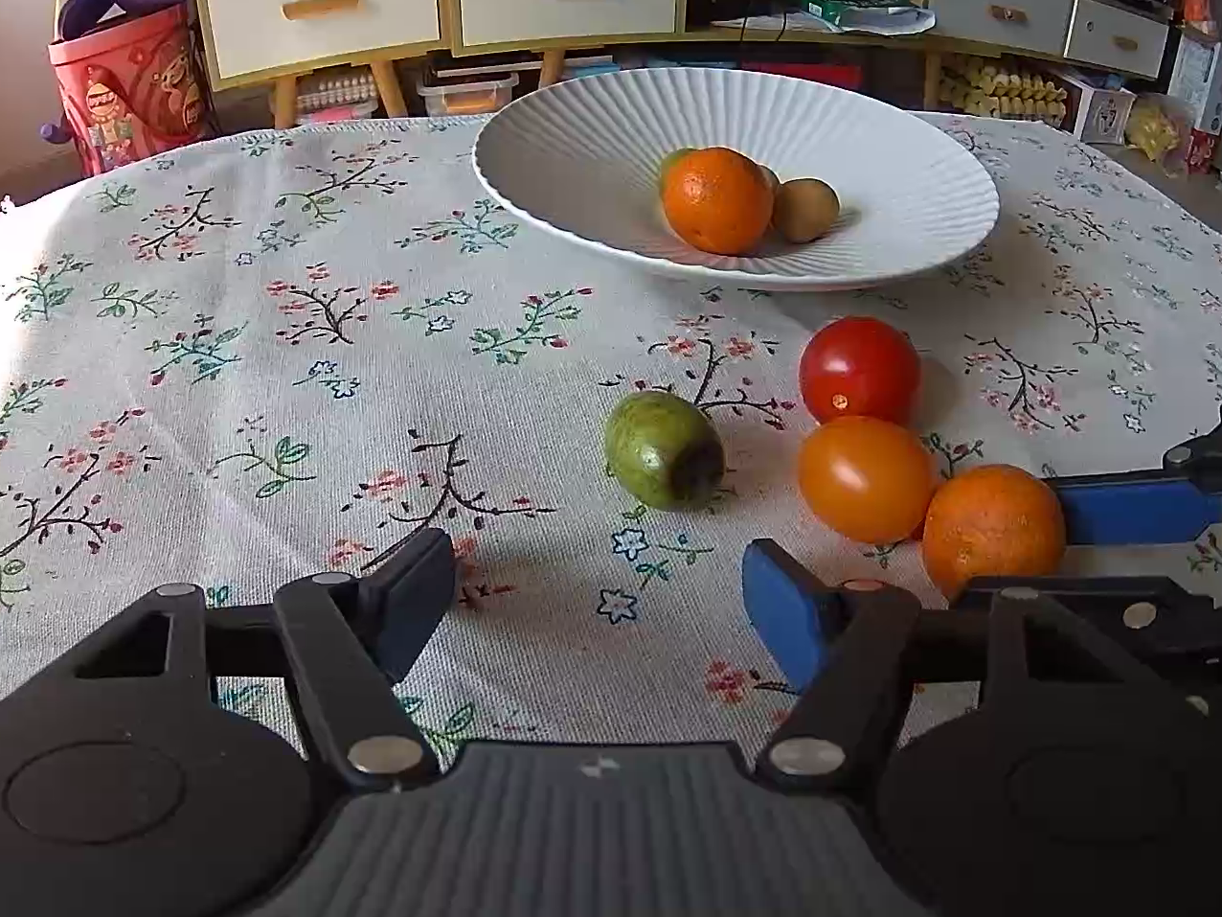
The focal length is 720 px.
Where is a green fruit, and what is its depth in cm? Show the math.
Position in the image: (664, 447)
Edges: (616, 404), (708, 496)
Span in the image = sqrt((708 - 616)^2 + (496 - 404)^2) = 130 px
Physical span ≈ 3.2 cm
Distance = focal length * physical span / span in the image = 720 * 3.2 / 130 = 17.7 cm
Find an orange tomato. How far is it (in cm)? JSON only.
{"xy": [865, 481], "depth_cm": 16.1}
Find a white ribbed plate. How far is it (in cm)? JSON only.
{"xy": [582, 150], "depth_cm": 30.0}
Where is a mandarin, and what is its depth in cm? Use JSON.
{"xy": [994, 534], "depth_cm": 13.4}
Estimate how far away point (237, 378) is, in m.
0.209
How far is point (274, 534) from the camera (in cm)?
16.4
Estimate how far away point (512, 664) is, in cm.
14.4
